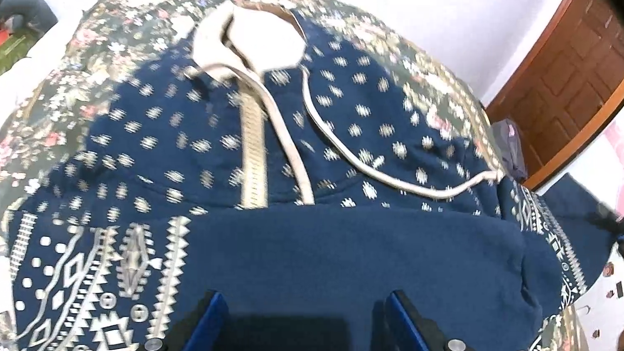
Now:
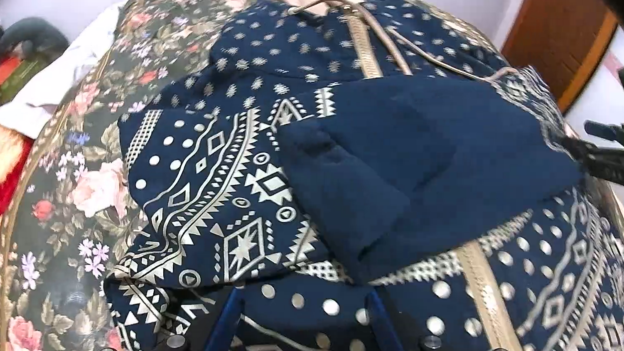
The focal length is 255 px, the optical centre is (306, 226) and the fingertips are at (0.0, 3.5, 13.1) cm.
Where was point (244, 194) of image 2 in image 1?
[88, 341]
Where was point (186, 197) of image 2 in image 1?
[45, 334]
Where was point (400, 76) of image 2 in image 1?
[279, 210]
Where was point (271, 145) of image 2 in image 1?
[118, 286]
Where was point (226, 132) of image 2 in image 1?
[86, 253]
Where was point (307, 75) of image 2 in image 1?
[169, 191]
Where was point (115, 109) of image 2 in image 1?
[17, 182]
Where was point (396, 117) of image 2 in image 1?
[247, 281]
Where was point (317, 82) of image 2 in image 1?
[179, 203]
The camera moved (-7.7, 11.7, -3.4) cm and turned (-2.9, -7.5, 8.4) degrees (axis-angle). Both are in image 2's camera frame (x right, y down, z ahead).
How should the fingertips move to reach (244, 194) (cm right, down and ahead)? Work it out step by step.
In image 1: (88, 341)
Lens distortion: too large to triangulate
Depth ≈ 16.3 cm
Right of the camera = (x - centre x) × depth / focal length = (244 - 306) × 16.3 / 255 = -4.0 cm
Down from the camera = (y - centre y) × depth / focal length = (194 - 226) × 16.3 / 255 = -2.0 cm
Offset = (right, down, depth) - fingertips = (-4.0, -2.0, 16.3) - (0.0, 3.5, 13.1) = (-4.0, -5.5, 3.2) cm
Is that point where the fingertips would close? no
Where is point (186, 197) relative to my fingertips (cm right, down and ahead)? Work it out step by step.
In image 1: (45, 334)
Lens distortion: too large to triangulate
Depth ≈ 15.4 cm
Right of the camera ≈ -7.9 cm
Down from the camera ≈ -1.9 cm
Offset = (right, down, depth) - fingertips = (-7.9, -1.9, 15.4) - (0.0, 3.5, 13.1) = (-7.9, -5.4, 2.3) cm
Is that point where the fingertips would close? no
